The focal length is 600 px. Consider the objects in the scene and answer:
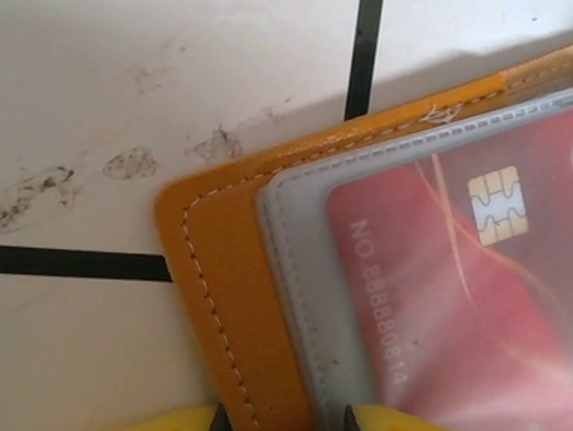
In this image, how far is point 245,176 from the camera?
0.282ft

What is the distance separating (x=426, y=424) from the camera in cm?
8.1

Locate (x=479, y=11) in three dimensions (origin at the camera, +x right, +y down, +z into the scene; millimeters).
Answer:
(32, -33, 97)

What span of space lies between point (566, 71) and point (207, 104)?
5.9cm

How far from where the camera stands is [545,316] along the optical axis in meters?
0.097

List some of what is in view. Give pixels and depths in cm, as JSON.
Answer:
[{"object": "red credit card", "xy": [504, 317], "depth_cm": 9.6}]

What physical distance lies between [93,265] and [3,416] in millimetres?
25

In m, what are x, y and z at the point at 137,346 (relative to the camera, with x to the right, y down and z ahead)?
(-0.022, 0.019, 0.088)

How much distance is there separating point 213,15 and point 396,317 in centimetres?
5.2

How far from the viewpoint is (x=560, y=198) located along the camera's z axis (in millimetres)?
95

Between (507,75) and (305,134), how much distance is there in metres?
0.034

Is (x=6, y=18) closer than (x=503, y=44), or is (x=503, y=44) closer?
(x=6, y=18)

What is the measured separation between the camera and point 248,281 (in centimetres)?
8.7

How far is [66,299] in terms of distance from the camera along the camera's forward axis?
0.275 feet

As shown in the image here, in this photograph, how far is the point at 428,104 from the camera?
3.59 inches

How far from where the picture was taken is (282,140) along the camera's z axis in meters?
0.090
